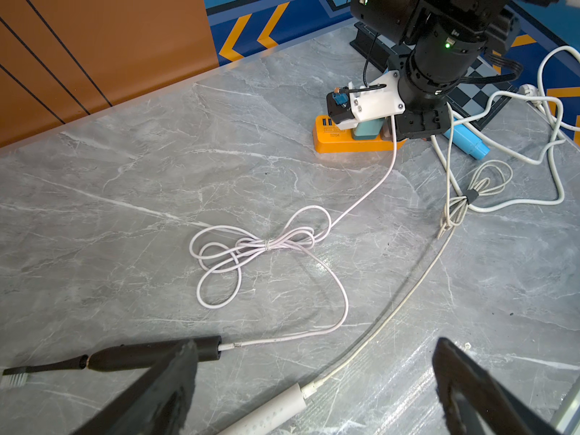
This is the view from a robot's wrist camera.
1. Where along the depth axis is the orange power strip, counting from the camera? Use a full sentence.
The orange power strip lies at roughly 39.7 centimetres from the camera.
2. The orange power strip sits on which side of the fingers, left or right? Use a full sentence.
Relative to the end effector, the orange power strip falls on the right.
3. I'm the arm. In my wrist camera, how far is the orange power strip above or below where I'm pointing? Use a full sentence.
In tool coordinates, the vertical delta from the gripper's pointing axis to the orange power strip is 0.9 centimetres up.
